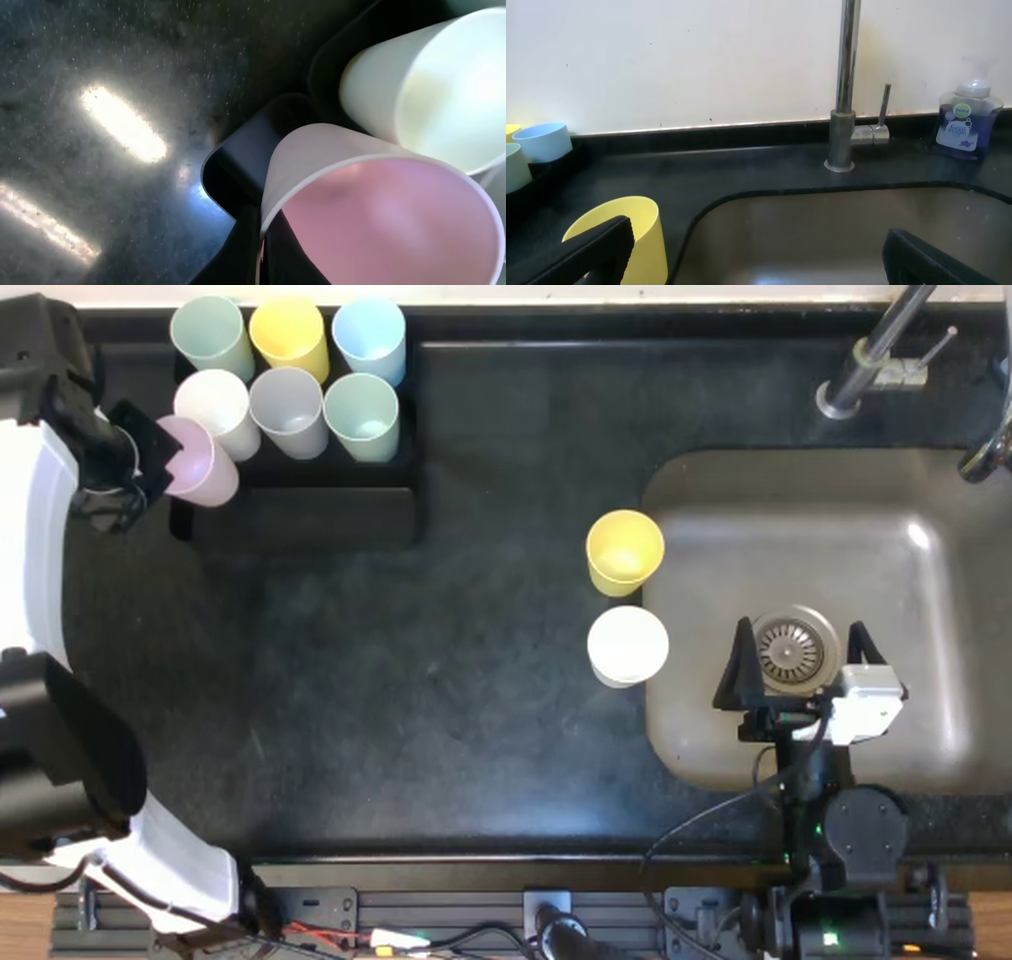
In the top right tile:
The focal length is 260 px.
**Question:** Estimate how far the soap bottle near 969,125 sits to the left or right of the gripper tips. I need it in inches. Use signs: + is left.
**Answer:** -12.7

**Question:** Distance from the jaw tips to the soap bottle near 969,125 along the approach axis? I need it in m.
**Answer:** 0.300

